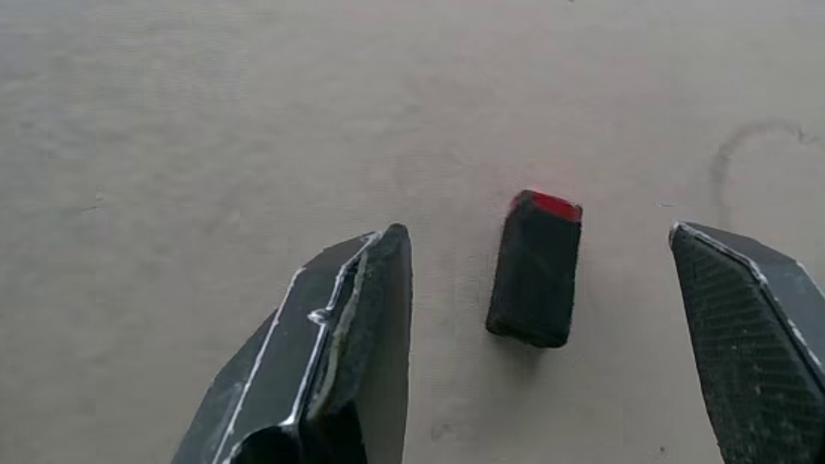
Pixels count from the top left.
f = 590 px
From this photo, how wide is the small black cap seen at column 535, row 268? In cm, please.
About 1.6 centimetres.
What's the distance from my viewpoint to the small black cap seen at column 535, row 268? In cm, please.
About 12.2 centimetres.
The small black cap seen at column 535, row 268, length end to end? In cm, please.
About 3.2 centimetres.
